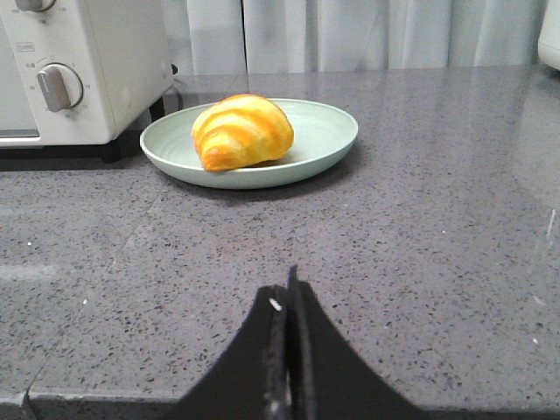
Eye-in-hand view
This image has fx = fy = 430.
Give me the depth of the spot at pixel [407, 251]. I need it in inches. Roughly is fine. I'd say 10 inches.
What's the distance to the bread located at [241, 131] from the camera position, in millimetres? That's 315 millimetres.
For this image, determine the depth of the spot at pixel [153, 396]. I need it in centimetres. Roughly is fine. Looks like 18 centimetres.
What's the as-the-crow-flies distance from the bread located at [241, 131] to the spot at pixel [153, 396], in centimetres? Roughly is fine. About 19 centimetres, straight-line.
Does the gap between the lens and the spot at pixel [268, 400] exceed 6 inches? no
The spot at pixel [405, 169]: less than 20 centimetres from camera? no
